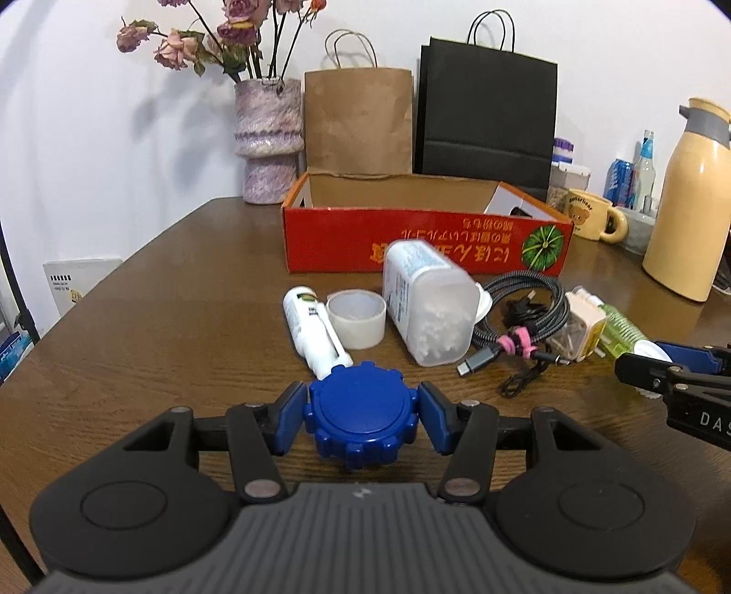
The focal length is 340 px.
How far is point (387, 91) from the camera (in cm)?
54.1
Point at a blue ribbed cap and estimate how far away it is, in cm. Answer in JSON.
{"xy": [361, 411], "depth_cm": 13.4}
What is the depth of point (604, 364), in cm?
23.1
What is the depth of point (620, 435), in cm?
16.8
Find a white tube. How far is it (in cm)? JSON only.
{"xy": [311, 326], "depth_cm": 22.5}
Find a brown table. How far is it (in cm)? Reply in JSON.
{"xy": [183, 319], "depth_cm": 27.5}
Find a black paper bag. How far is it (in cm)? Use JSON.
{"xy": [487, 118], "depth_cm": 51.4}
